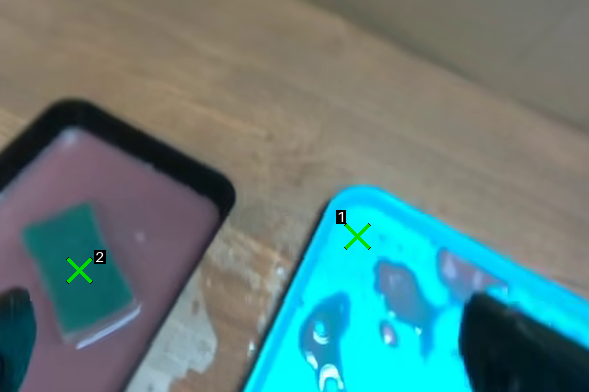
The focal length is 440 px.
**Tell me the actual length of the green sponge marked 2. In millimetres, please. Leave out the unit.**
93

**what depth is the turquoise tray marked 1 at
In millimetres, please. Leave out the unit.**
429

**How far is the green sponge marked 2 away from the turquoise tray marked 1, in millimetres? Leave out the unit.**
254

